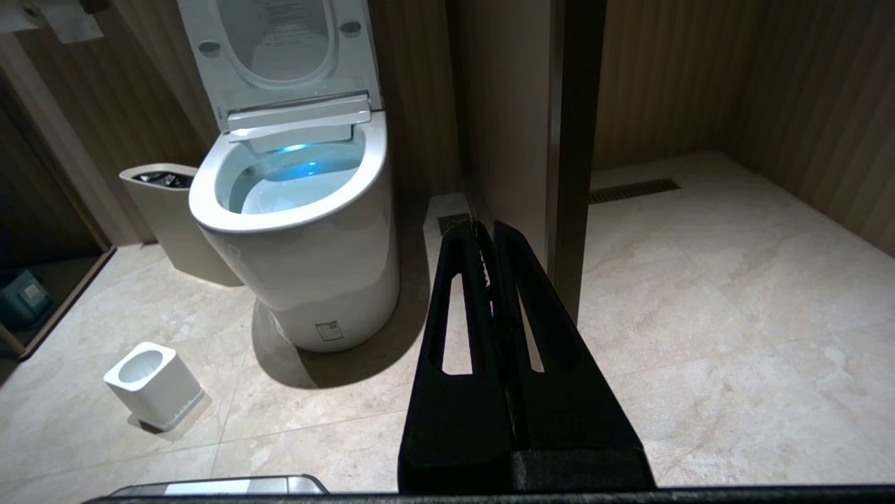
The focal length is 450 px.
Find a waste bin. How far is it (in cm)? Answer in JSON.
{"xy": [166, 193], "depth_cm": 109.2}
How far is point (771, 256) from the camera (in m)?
1.081
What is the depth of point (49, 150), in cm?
127.0
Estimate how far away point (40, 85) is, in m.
1.176
